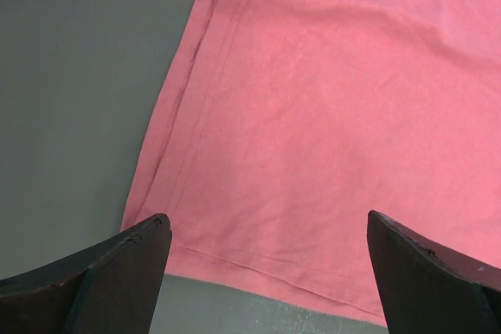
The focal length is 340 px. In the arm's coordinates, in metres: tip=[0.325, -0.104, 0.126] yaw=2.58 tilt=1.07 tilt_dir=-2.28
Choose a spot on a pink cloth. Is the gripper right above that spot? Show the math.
Pink cloth: pixel (328, 96)
Going straight down, the gripper lands at: (232, 227)
Gap right in the picture ≈ 0.077 m
Gap up in the picture ≈ 0.108 m
Picture right, in the arm's axes = (cos(yaw), sin(yaw)) = (cos(2.58), sin(2.58)) = (-0.846, 0.533)
Picture up, in the arm's axes = (-sin(yaw), cos(yaw)) = (-0.533, -0.846)
Move = gap right × picture right + gap up × picture up = 0.077 × (-0.846, 0.533) + 0.108 × (-0.533, -0.846) = (-0.123, -0.050) m
Target = tip + move = (0.325, -0.104) + (-0.123, -0.050) = (0.202, -0.154) m
Distance to move = √((-0.123)² + (-0.050)²) = 0.133 m
Lined up (within 0.02 m)? 0.133 ≥ 0.02, so no
